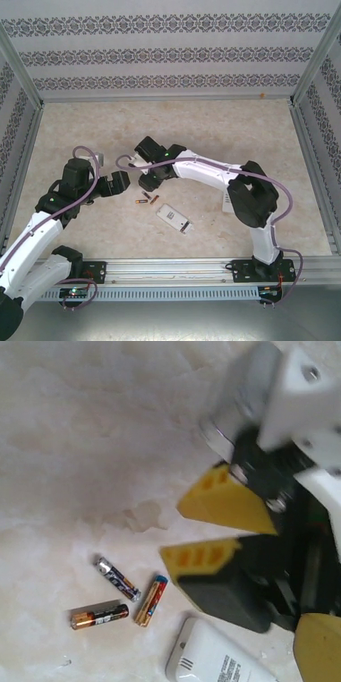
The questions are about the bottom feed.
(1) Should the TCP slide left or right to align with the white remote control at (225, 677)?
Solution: Right
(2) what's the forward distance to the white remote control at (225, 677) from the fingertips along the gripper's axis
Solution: 0.120 meters
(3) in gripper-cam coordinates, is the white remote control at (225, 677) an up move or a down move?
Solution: Down
